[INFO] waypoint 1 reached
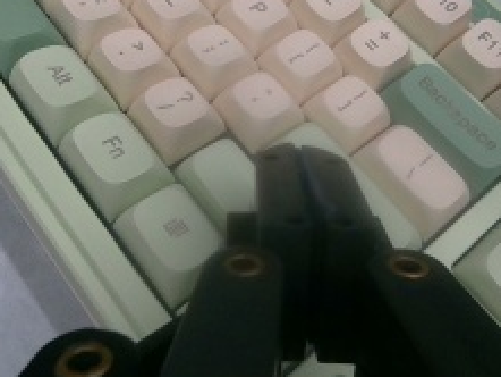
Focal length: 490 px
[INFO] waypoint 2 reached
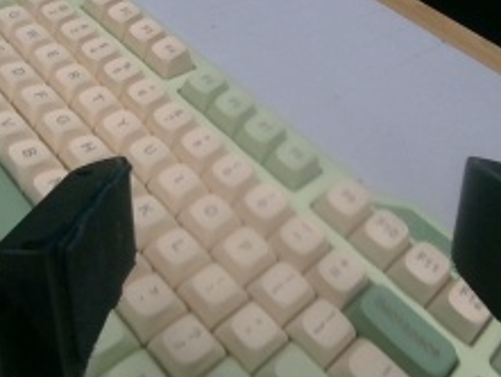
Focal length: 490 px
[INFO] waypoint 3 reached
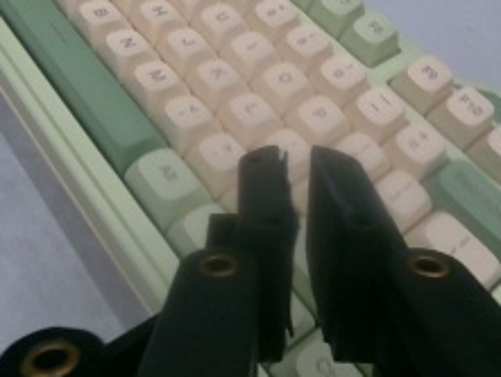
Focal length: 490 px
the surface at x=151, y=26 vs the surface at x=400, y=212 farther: The surface at x=151, y=26
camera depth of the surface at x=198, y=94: 17.0 cm
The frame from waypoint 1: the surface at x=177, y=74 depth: 12.5 cm
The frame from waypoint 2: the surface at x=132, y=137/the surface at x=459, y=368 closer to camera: The surface at x=459, y=368
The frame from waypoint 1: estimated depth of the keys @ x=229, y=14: 13.4 cm
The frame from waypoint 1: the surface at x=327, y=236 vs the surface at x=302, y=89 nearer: The surface at x=327, y=236
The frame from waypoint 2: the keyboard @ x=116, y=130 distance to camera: 20.2 cm
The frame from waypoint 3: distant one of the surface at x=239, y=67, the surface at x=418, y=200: The surface at x=239, y=67
